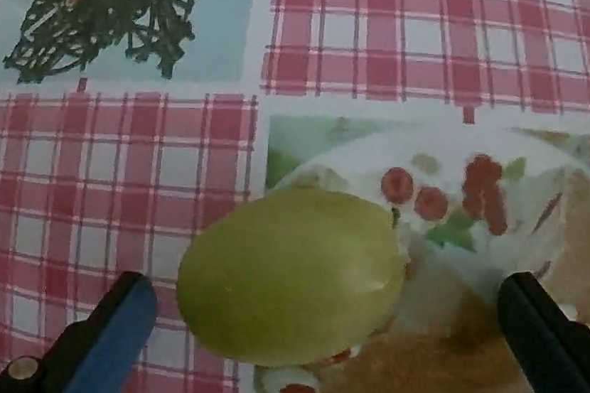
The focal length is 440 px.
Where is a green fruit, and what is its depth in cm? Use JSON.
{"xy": [299, 274], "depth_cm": 8.2}
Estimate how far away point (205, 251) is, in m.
0.090
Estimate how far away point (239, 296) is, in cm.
8.2
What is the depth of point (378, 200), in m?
0.121
